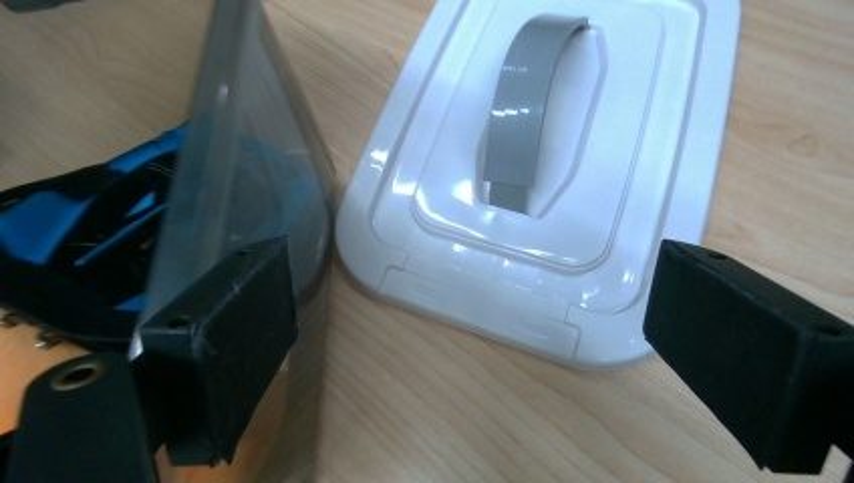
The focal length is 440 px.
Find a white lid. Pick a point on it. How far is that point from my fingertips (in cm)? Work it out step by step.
Where the fingertips would meet: pixel (460, 266), depth ~ 11.2 cm
White lid: pixel (532, 276), depth ~ 20.2 cm
Ahead = object depth - fingertip depth = 20.2 - 11.2 = 9.0 cm
Right of the fingertips ~ 4.0 cm
Down from the fingertips ~ 1.0 cm
Straight-line distance = sqrt(ahead**2 + right**2 + down**2) = sqrt(9.0**2 + 4.0**2 + 1.0**2) = 9.9 cm
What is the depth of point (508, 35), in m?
0.264
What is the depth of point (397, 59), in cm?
27.3
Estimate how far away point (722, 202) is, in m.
0.210
